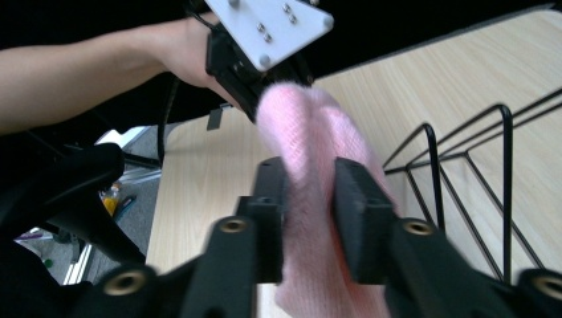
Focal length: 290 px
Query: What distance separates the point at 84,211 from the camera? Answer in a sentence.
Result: The depth of the point at 84,211 is 45.3 centimeters.
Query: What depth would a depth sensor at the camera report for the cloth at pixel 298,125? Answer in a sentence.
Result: Relative to the camera, the cloth at pixel 298,125 sits at a depth of 12.6 centimeters.
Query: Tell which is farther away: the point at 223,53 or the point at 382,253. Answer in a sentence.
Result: In this photo, of the point at 223,53 and the point at 382,253, the more distant one is the point at 223,53.
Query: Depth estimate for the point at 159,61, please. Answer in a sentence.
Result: Seen from the camera, the point at 159,61 lies at a depth of 28.4 centimeters.
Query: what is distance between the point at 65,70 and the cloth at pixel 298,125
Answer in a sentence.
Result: The point at 65,70 and the cloth at pixel 298,125 are 29.8 centimeters apart.
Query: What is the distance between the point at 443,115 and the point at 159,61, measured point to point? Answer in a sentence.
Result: The distance separating the point at 443,115 and the point at 159,61 is roughly 32.6 centimeters.
